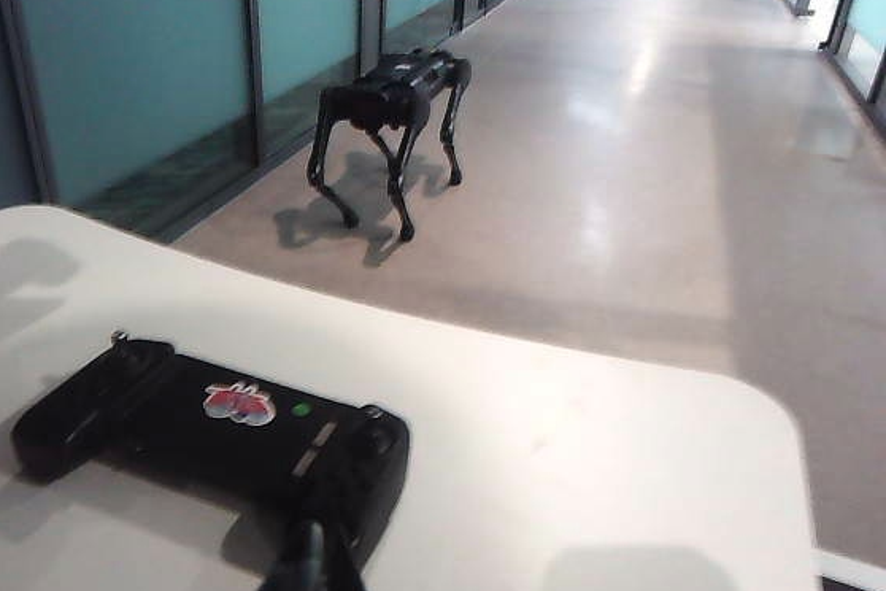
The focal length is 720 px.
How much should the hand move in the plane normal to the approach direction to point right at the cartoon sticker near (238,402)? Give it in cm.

It's 8.9 cm left and 23.4 cm down in the gripper's frame.

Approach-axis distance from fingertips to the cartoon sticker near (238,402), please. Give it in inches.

Around 10.7 in to go.

